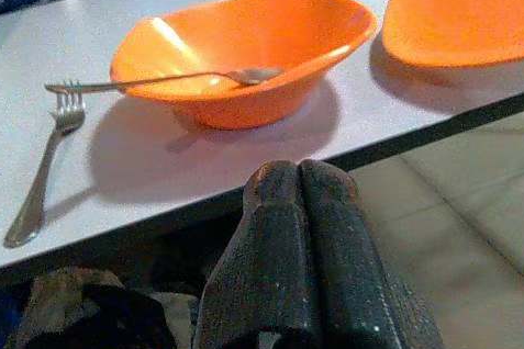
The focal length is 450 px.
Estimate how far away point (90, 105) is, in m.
0.38
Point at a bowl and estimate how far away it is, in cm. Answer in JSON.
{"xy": [246, 52], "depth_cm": 37.2}
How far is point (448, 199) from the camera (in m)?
1.15
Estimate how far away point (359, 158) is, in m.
0.27
